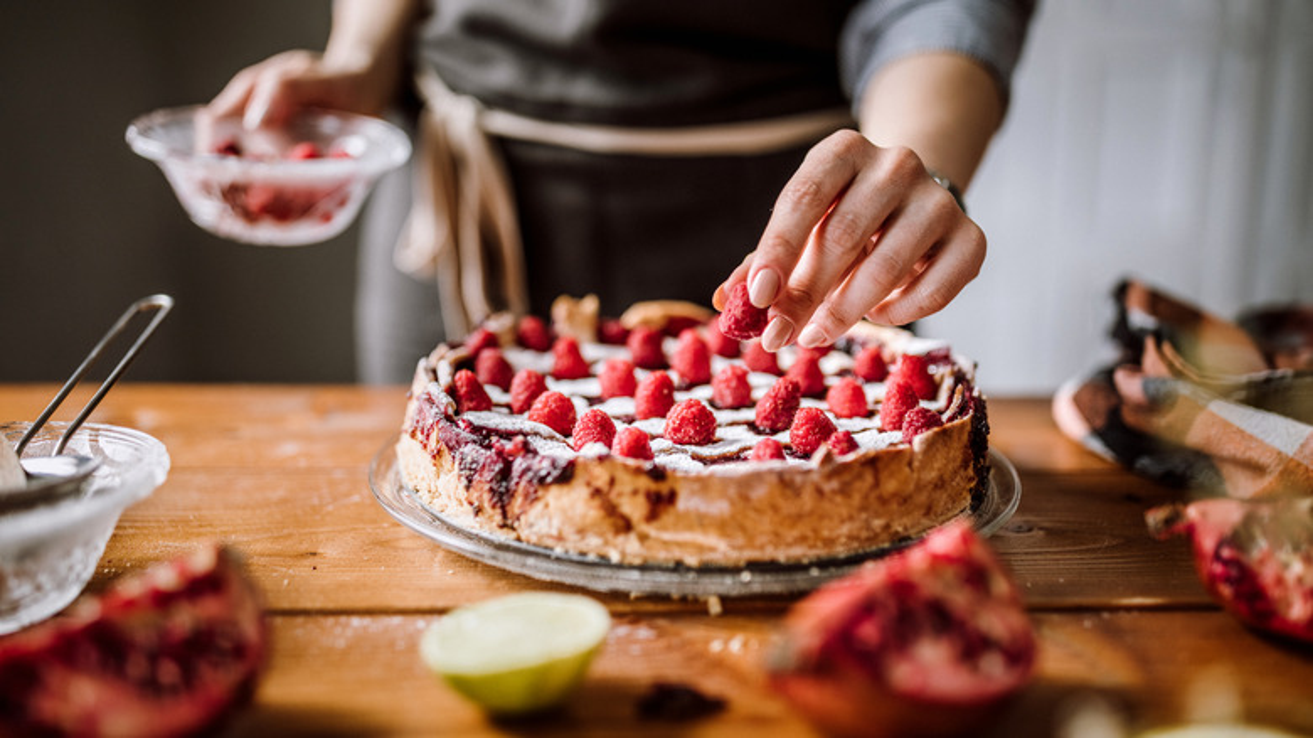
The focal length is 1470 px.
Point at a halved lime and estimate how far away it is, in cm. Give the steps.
Pixel: (517, 649)
Opposite edges: (425, 663), (606, 632)
Size in the image = √((606 - 425)² + (663 - 632)²) = 184 px
Actual size ≈ 6.2 cm
Depth = focal length × actual size / size in the image = 1470 × 6.2 / 184 = 49.5 cm
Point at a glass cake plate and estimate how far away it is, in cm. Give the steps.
Pixel: (657, 575)
Opposite edges: (384, 509), (995, 529)
Size in the image = √((995 - 384)² + (529 - 509)²) = 611 px
Actual size ≈ 24.2 cm
Depth = focal length × actual size / size in the image = 1470 × 24.2 / 611 = 58.2 cm
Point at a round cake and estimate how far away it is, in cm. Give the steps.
Pixel: (691, 440)
Opposite edges: (403, 430), (983, 445)
Size in the image = √((983 - 403)² + (445 - 430)²) = 580 px
Actual size ≈ 25.5 cm
Depth = focal length × actual size / size in the image = 1470 × 25.5 / 580 = 64.6 cm
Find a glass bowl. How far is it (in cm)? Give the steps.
Pixel: (271, 171)
Opposite edges: (133, 150), (396, 167)
Size in the image = √((396 - 133)² + (167 - 150)²) = 264 px
Actual size ≈ 14.6 cm
Depth = focal length × actual size / size in the image = 1470 × 14.6 / 264 = 81.3 cm
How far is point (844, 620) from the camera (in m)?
0.462
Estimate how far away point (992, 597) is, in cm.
48.3
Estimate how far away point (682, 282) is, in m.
0.996
